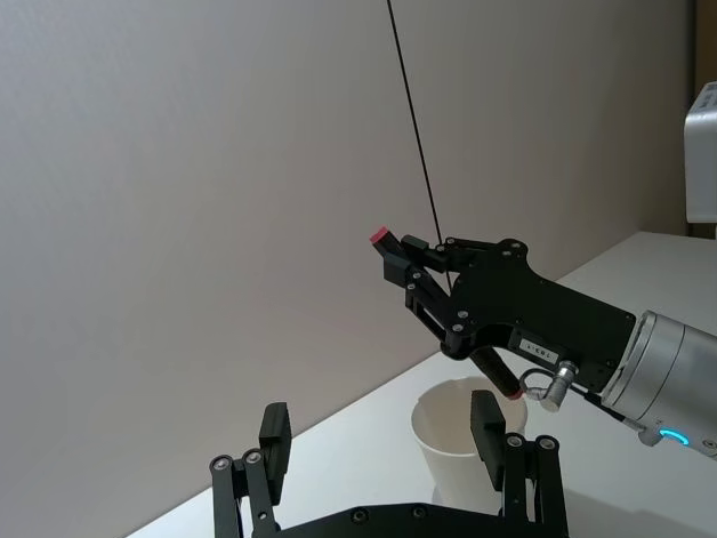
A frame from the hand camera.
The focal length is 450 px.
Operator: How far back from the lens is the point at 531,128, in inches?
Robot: 24.9
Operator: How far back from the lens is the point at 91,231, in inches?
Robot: 15.7
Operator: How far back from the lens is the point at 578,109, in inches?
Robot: 26.4
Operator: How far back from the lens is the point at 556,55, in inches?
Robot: 24.7
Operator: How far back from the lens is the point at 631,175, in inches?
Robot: 30.3
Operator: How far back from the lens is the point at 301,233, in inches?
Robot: 19.6
